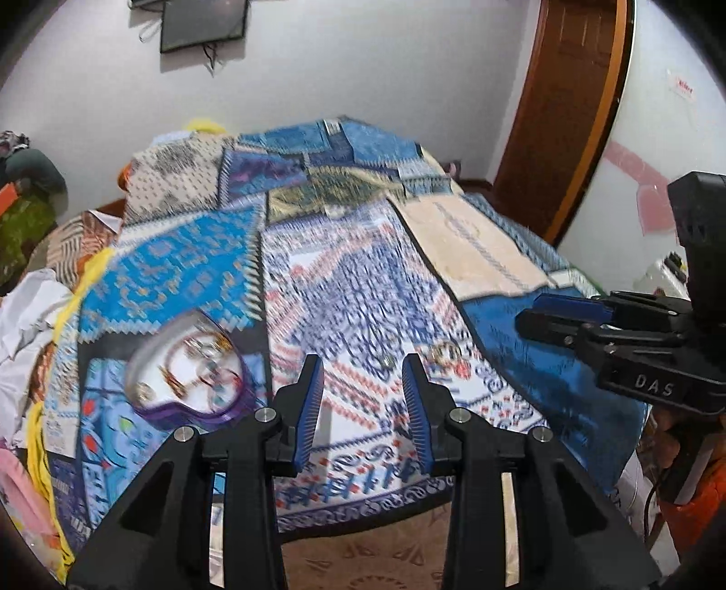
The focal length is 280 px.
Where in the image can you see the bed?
[499, 344]

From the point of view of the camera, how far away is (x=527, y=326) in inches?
5.91

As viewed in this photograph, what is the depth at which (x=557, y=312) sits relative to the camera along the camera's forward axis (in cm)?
12.9

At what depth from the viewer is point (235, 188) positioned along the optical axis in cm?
52.0

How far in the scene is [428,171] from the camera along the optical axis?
645 mm

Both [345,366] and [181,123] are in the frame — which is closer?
[345,366]

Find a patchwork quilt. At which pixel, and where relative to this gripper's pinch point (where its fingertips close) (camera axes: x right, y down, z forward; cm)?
(354,282), offset (-0.7, -4.3, 9.8)

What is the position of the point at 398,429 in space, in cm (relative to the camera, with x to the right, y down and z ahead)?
(2.0, 7.8, 14.5)

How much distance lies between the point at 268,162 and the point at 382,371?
58.3 cm

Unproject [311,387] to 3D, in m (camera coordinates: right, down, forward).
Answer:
(-0.019, 0.035, 0.097)

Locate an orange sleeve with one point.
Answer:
[694, 504]

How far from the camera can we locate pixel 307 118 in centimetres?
125.2

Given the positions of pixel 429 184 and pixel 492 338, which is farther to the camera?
pixel 429 184

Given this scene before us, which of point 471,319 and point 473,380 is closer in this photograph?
point 473,380

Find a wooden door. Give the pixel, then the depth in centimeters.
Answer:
(566,105), 113.0 centimeters

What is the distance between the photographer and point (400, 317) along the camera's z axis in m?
0.206

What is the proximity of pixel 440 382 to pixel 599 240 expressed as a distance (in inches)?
47.58

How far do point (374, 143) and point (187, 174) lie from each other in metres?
0.486

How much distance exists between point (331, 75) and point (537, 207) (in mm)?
1574

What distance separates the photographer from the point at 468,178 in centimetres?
202.7

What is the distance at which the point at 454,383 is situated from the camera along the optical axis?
0.170 meters
